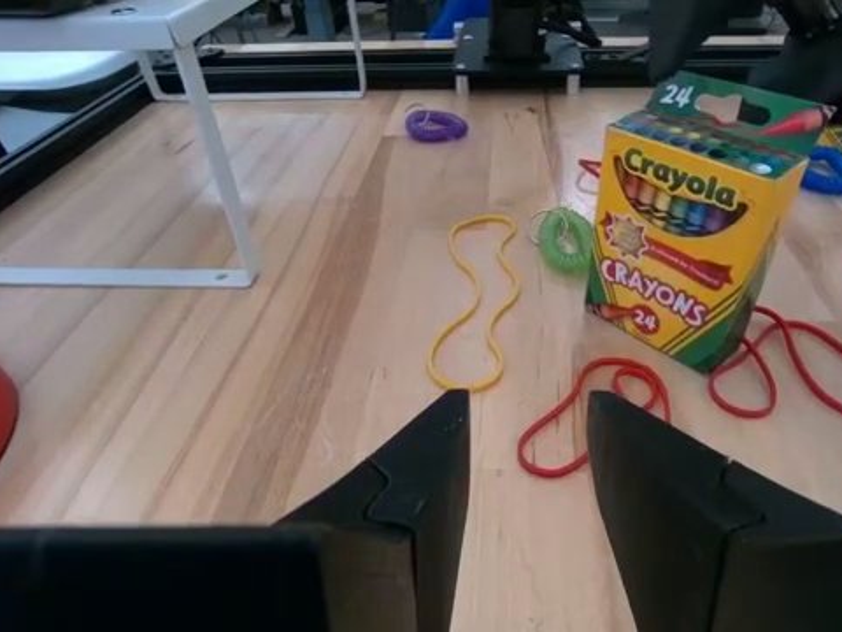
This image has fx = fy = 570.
Operator: How much lateral travel brings the tool tip in line with the crayon box @ [704, 167]?
Robot: Right 7.2 centimeters.
Operator: In the camera's picture, would you move the gripper up or down to point at the crayon box @ [704, 167]?
Robot: Up.
Operator: Question for the scene: gripper goes 23 centimeters ahead in its facing direction — is the crayon box @ [704, 167] still beyond it? Answer yes or no.
Robot: No.
